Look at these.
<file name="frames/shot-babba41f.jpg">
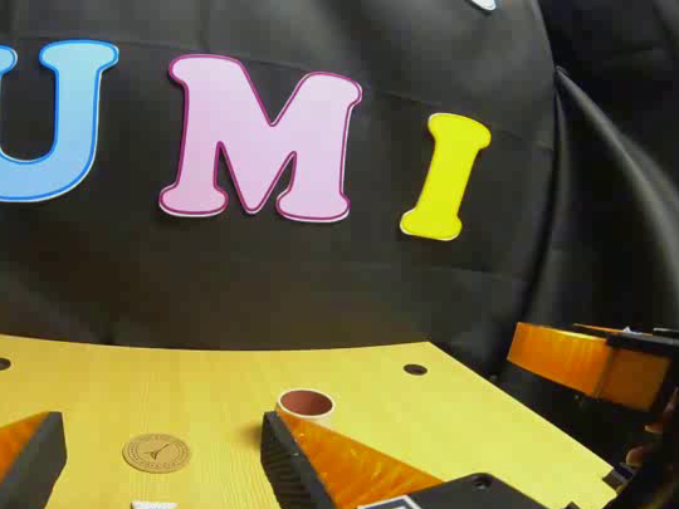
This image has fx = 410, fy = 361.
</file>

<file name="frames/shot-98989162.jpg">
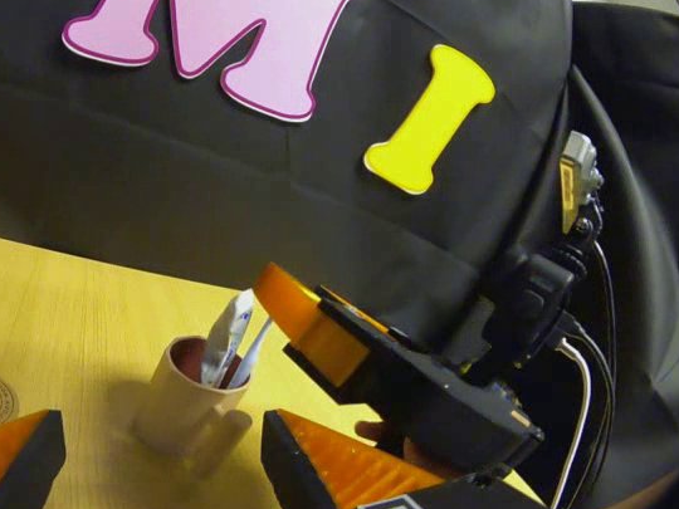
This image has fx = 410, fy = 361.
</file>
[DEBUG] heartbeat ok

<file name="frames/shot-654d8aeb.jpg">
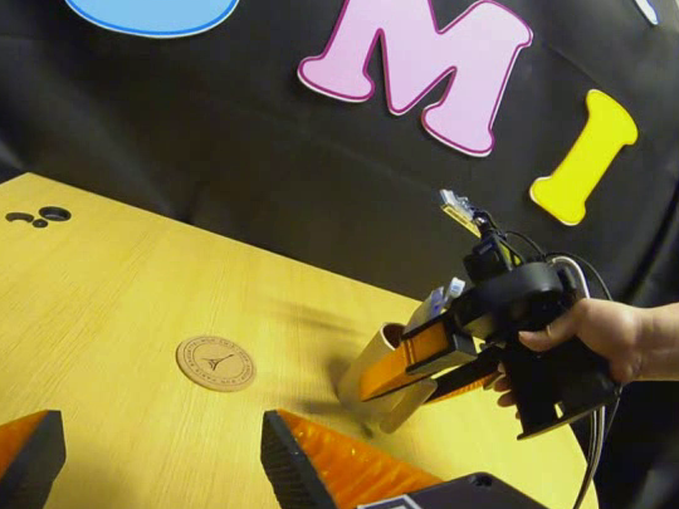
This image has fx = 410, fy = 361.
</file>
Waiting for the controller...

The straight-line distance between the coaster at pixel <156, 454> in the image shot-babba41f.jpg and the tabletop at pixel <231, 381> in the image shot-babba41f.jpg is 10.1 inches.
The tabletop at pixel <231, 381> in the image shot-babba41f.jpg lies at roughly 26.7 inches from the camera.
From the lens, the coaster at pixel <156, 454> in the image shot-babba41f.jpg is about 16.8 inches away.
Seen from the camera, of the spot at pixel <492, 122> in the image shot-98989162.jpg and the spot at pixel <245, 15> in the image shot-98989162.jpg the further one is the spot at pixel <492, 122> in the image shot-98989162.jpg.
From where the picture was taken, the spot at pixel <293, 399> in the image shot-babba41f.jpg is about 21.1 inches away.
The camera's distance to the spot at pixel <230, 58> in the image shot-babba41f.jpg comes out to 24.3 inches.
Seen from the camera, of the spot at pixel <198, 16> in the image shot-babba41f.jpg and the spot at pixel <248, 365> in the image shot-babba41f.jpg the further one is the spot at pixel <248, 365> in the image shot-babba41f.jpg.
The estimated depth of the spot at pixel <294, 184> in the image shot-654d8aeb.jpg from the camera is 26.6 inches.
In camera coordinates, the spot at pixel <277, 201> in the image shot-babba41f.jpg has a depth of 29.1 inches.
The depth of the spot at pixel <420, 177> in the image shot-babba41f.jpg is 33.3 inches.
